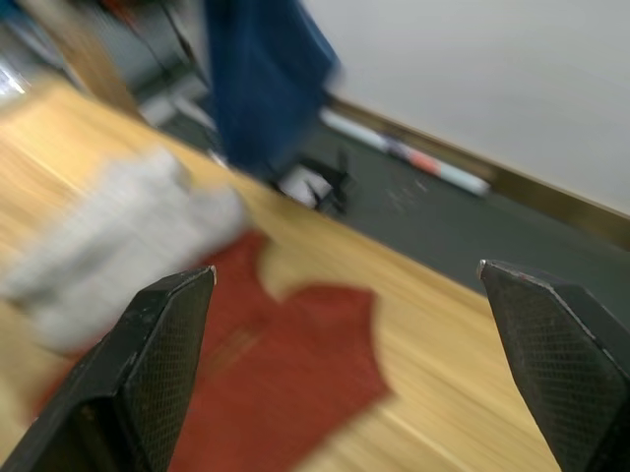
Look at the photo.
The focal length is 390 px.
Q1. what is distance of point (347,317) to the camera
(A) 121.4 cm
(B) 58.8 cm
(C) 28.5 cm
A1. C

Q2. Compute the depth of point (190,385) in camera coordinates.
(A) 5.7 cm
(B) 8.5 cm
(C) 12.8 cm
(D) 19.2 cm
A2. B

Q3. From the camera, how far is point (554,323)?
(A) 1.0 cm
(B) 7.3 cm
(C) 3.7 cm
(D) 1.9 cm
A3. B

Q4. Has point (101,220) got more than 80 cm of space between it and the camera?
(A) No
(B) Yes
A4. A

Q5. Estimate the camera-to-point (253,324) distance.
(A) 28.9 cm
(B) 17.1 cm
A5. A

